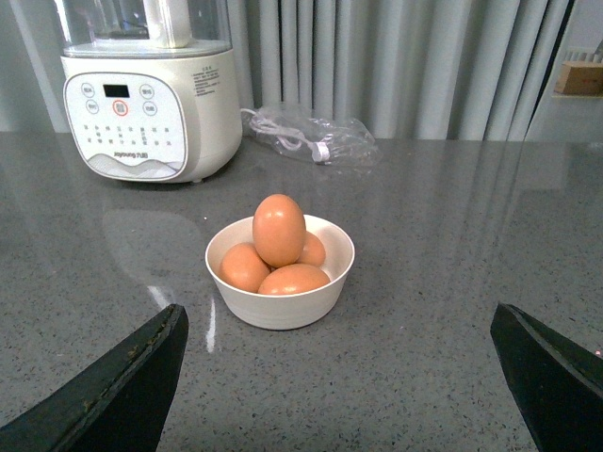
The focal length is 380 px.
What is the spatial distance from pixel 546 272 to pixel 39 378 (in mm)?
428

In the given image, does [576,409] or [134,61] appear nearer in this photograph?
[576,409]

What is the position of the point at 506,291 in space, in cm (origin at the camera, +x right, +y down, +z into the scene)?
(18.1, 5.4, 33.0)

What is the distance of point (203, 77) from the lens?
1.478 feet

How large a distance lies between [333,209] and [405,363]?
0.776 feet

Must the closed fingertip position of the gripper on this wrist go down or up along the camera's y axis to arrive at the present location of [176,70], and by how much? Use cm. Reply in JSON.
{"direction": "up", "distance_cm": 20.7}

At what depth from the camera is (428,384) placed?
0.248 metres

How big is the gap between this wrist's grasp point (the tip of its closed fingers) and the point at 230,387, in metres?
0.175

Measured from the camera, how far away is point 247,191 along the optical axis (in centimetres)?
50.7

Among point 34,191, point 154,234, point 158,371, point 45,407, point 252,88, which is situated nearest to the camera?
point 45,407

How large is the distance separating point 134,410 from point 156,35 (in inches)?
18.39

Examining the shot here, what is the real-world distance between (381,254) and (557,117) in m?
0.568

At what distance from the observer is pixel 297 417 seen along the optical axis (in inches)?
8.96

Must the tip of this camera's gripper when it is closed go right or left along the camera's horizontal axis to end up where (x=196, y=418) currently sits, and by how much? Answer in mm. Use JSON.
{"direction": "left", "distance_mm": 72}

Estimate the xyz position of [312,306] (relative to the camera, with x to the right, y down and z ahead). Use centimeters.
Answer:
(0.7, 5.5, 27.4)

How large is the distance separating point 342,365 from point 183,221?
26.2cm

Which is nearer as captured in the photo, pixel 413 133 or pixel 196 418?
pixel 196 418

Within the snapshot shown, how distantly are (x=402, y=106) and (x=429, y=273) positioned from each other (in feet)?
1.482

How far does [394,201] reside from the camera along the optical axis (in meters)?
0.483

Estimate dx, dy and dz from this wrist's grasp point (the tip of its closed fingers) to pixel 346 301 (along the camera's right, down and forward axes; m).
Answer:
(0.029, 0.037, 0.217)

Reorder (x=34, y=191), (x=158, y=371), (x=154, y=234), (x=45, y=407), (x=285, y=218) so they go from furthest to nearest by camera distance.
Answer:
(x=34, y=191), (x=154, y=234), (x=285, y=218), (x=158, y=371), (x=45, y=407)

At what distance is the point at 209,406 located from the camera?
233mm

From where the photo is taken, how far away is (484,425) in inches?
8.80

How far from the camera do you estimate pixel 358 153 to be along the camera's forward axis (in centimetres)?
58.4

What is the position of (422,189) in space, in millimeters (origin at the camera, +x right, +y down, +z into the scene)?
(166, -57, 516)

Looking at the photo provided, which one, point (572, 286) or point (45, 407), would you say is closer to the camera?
point (45, 407)

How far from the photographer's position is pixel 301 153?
61.0 centimetres
